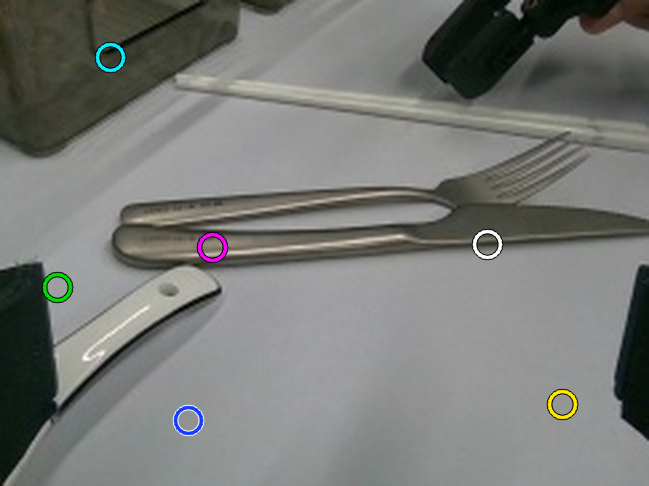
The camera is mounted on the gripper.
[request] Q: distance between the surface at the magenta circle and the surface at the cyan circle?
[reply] Roughly 97 millimetres.
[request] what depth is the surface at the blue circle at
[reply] Maybe 166 millimetres.
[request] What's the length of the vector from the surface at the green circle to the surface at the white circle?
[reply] Estimated: 166 millimetres.
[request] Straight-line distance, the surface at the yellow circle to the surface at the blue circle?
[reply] 120 millimetres
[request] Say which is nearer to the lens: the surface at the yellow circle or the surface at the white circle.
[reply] The surface at the yellow circle is the nearer one.
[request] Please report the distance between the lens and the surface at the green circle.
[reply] About 190 millimetres from the camera.
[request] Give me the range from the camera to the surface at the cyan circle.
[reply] 237 millimetres.
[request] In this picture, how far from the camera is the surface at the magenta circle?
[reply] 209 millimetres from the camera.
